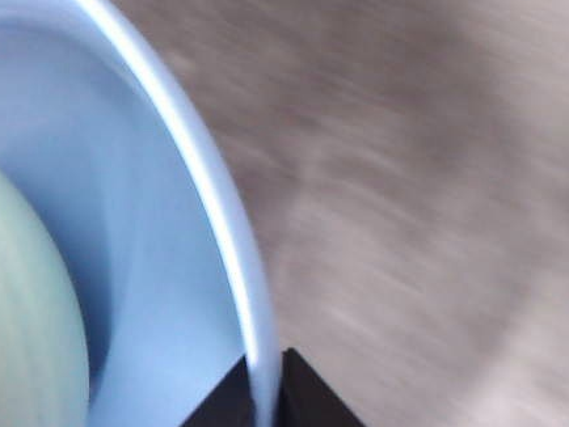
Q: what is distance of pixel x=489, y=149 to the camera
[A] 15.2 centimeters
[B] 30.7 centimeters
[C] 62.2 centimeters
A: A
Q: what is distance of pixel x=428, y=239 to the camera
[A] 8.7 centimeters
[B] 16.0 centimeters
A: B
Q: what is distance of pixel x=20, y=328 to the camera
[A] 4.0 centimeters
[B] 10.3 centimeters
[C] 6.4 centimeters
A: B
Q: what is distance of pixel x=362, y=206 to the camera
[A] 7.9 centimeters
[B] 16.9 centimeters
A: B
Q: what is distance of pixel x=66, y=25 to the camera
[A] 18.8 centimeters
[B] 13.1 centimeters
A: B
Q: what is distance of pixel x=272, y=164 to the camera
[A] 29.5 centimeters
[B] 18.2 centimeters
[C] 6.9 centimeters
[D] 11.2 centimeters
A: B
